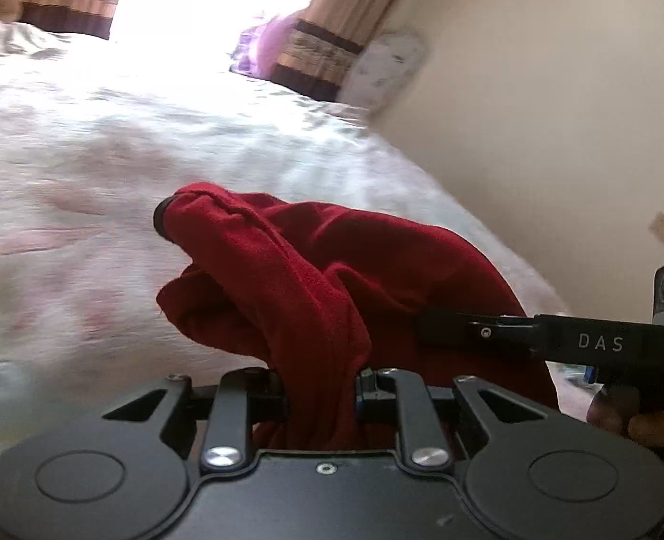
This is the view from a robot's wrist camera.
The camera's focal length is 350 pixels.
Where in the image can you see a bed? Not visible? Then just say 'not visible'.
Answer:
x=83, y=189
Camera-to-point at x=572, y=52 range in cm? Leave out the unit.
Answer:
112
